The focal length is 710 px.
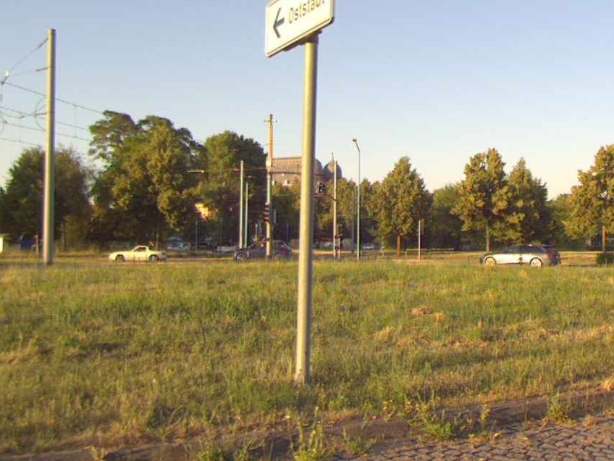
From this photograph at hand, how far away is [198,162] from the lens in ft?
219

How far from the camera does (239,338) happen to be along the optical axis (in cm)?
746

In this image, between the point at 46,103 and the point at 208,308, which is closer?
the point at 208,308

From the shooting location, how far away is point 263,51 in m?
6.23

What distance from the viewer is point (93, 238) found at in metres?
81.6

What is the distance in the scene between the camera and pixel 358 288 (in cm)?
1342

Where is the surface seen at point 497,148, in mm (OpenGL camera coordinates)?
(16550, 6822, -60242)

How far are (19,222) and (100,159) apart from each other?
8.92 metres

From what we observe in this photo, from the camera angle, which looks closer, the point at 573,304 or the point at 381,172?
the point at 573,304

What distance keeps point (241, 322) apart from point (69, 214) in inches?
2930

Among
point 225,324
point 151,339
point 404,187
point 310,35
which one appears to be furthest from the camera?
point 404,187

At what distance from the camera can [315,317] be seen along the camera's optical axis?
930 cm

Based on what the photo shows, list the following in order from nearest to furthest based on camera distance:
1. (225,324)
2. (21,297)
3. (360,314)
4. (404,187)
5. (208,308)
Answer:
(225,324), (360,314), (208,308), (21,297), (404,187)

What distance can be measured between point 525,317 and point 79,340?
5371mm

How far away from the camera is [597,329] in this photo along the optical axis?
27.6 ft

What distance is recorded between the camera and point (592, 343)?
7.43m

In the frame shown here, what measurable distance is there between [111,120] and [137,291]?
61589 millimetres

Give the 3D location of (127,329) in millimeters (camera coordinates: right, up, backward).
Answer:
(-1936, -1036, -8093)

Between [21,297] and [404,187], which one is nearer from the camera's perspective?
[21,297]

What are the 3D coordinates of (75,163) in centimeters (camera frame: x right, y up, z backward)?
(-2362, 671, -7668)

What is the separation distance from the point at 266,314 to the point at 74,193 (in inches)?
2769

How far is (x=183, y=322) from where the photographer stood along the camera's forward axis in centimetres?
846

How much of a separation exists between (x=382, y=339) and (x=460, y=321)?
119 cm
